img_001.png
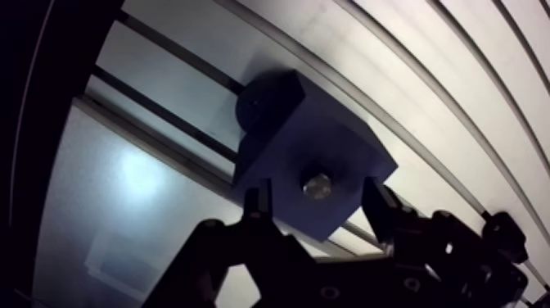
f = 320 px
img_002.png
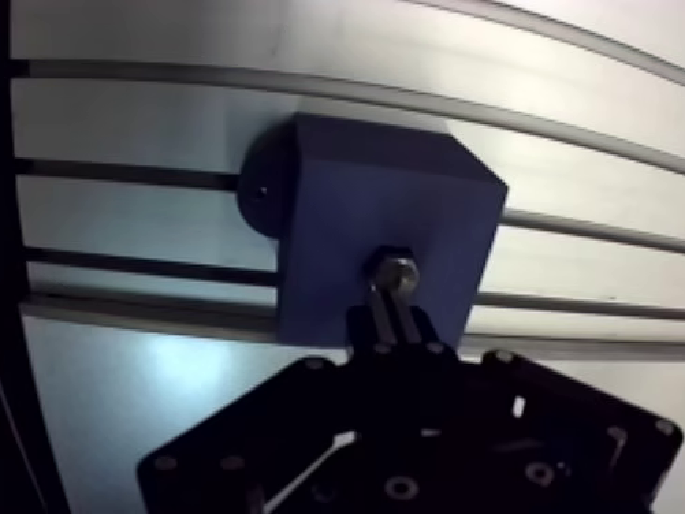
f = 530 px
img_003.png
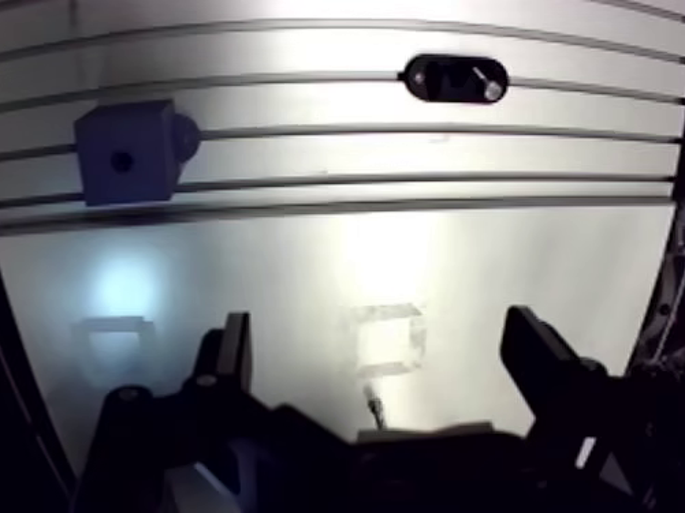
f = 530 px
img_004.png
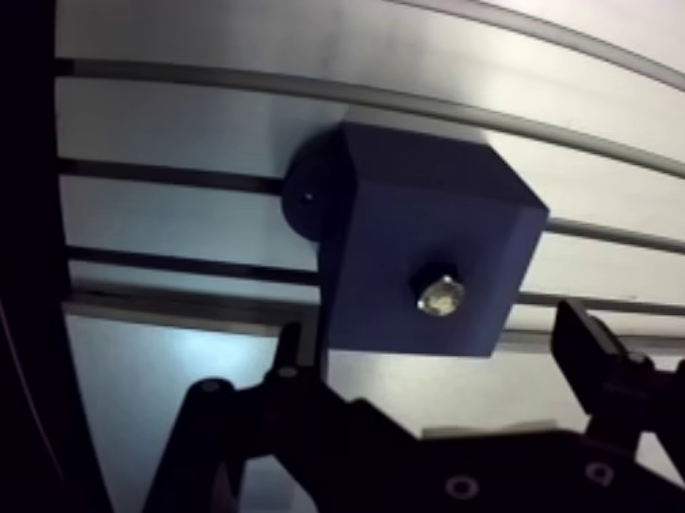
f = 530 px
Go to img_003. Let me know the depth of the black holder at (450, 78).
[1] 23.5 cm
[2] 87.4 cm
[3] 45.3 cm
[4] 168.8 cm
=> 3
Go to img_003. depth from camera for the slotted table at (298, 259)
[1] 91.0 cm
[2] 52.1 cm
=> 2
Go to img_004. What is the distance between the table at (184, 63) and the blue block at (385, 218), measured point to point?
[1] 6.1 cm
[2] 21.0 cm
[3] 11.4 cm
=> 3
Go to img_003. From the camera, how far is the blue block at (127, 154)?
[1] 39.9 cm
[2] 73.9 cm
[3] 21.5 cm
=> 1
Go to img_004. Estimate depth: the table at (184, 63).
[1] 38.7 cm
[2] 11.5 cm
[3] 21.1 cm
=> 3
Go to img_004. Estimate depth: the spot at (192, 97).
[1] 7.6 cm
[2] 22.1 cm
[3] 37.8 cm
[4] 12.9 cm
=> 2
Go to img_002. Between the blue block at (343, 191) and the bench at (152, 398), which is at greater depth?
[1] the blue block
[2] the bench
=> 2
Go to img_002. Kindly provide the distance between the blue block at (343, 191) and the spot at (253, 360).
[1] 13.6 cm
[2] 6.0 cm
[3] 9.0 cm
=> 1
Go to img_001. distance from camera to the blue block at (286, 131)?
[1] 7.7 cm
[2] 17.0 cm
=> 2
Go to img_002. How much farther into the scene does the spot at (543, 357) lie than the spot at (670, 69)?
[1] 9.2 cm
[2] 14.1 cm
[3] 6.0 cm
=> 3
